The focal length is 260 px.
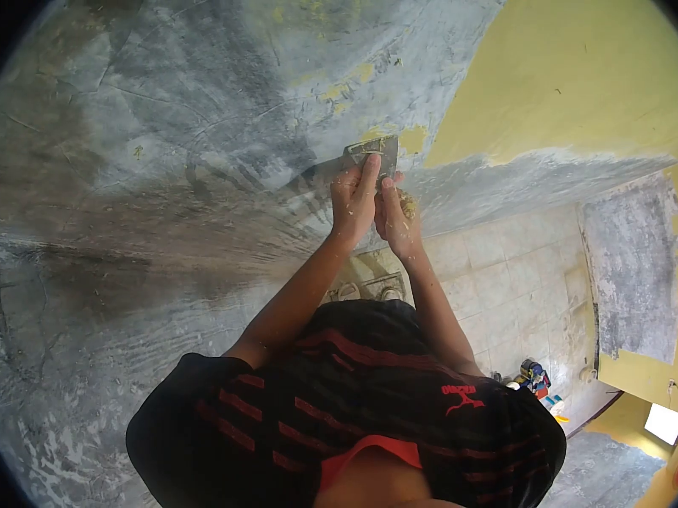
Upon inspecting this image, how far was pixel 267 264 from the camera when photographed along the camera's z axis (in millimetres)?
1343

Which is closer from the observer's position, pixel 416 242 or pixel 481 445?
pixel 481 445

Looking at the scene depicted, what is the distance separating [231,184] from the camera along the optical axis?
14.34 inches

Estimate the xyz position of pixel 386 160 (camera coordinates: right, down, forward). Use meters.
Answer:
(0.067, -0.136, 0.357)

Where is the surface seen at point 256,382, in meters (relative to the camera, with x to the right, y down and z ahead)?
(-0.078, 0.119, 0.215)

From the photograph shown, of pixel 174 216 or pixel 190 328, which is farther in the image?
pixel 190 328

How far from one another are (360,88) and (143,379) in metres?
0.640

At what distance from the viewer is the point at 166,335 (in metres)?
0.521

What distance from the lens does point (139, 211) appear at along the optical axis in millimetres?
329

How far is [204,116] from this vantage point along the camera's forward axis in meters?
0.195

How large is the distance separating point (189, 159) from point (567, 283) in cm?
326.8

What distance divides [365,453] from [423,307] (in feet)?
0.966

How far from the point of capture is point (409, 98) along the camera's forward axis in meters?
0.248

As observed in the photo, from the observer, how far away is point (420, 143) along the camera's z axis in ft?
1.217

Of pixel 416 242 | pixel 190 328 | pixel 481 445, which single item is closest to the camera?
pixel 481 445

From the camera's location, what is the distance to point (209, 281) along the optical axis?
32.12 inches

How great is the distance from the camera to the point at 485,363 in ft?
6.951

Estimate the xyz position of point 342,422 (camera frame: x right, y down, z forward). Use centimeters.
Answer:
(0.1, 13.8, 18.2)

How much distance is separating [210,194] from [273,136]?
166 mm

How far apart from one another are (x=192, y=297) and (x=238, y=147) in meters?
0.587

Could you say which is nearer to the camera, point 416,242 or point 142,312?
point 416,242

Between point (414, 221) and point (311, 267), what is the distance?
17.2 centimetres

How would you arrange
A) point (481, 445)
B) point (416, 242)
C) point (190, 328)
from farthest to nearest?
point (190, 328) > point (416, 242) > point (481, 445)
